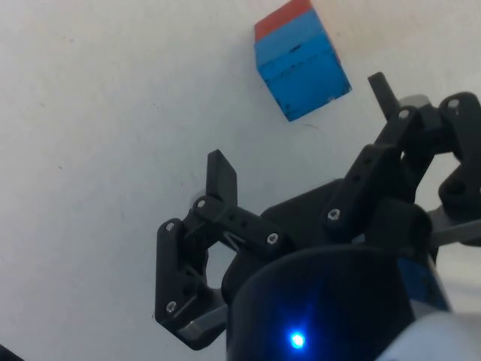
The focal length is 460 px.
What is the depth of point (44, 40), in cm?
39.7
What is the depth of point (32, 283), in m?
0.581
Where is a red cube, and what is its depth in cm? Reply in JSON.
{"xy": [281, 18], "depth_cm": 35.5}
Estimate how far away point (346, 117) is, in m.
0.440
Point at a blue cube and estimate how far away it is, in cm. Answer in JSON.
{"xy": [301, 65], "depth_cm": 30.5}
